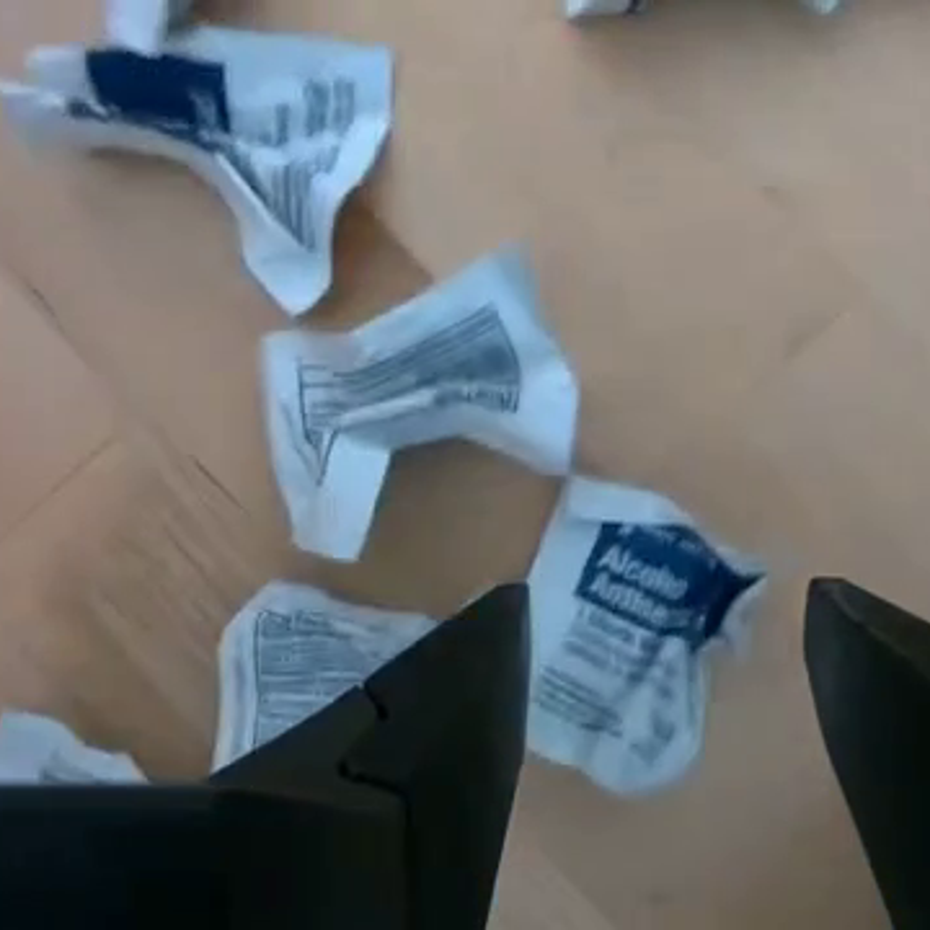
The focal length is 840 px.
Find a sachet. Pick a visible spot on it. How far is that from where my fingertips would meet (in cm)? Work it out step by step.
Where the fingertips would meet: pixel (667, 611), depth ≈ 10.9 cm
Sachet: pixel (629, 629), depth ≈ 12.2 cm
Ahead = object depth - fingertip depth = 12.2 - 10.9 = 1.3 cm
Right of the fingertips ≈ -0.4 cm
Down from the fingertips ≈ 0.5 cm
Distance = sqrt(ahead^2 + right^2 + down^2) = sqrt(1.3^2 + (-0.4)^2 + 0.5^2) = 1.4 cm
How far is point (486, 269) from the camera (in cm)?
11.3
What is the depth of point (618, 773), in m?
0.124
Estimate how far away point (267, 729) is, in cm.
12.0
